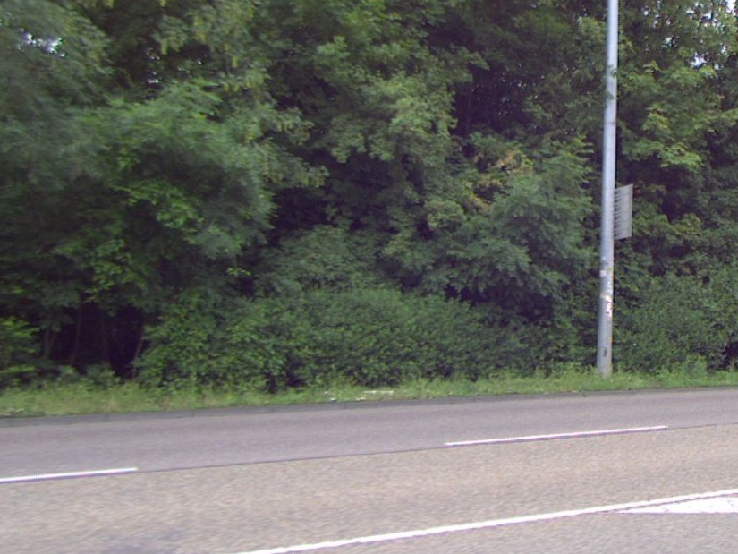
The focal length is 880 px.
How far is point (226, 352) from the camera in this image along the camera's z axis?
12840 millimetres

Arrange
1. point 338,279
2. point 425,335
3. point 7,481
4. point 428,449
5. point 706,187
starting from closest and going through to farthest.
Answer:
point 7,481 → point 428,449 → point 425,335 → point 338,279 → point 706,187

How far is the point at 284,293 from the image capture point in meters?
13.3

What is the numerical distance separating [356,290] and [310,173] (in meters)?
1.97

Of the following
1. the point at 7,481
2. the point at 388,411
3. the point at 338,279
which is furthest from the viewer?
the point at 338,279

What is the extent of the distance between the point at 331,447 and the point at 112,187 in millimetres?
5095

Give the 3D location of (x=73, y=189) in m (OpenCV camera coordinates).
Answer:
(-3.86, -1.11, 12.68)

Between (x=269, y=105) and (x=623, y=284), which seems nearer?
(x=269, y=105)

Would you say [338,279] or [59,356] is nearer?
[59,356]

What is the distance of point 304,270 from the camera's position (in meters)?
13.8

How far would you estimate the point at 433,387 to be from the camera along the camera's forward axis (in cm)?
1320

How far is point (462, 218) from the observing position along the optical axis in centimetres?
1491

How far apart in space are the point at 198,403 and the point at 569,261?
666 cm

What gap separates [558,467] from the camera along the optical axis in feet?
25.0

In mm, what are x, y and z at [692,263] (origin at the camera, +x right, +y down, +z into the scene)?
(6563, -285, 17139)

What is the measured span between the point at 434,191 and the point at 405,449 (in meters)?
6.69

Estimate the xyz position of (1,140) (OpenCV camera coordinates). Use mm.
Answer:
(-4080, -1480, 10899)

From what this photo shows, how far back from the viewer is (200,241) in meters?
11.9

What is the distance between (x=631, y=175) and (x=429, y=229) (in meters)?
5.49

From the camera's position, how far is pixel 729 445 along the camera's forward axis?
8343mm

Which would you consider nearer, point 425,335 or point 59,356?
point 425,335

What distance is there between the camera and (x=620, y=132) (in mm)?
17435

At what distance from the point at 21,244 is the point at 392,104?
526cm
